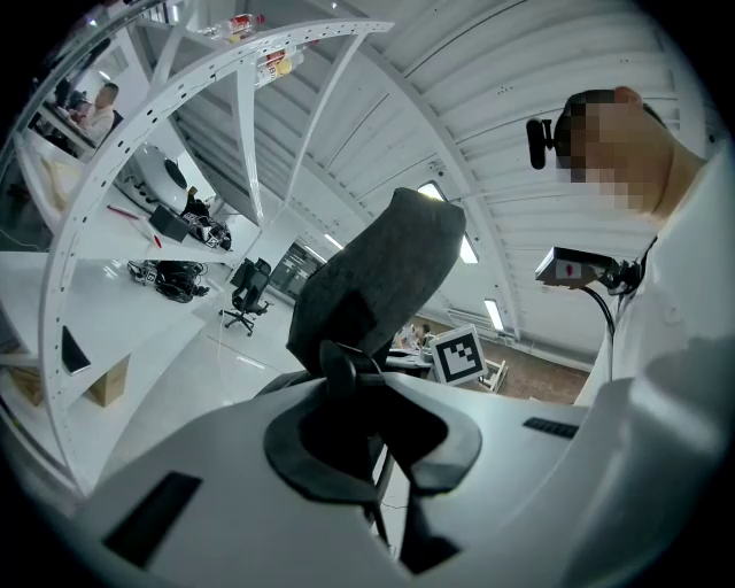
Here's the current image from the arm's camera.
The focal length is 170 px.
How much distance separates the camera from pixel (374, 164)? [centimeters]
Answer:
I'd estimate 199.5 centimeters.
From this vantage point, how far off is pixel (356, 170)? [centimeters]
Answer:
Looks like 226.7 centimeters.
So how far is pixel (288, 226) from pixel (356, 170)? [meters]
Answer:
Roughly 2.884 meters in a straight line.
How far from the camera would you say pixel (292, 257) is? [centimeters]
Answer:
About 423.6 centimeters.
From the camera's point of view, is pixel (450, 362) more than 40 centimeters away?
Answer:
no
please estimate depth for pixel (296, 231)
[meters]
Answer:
Maybe 4.477 meters.
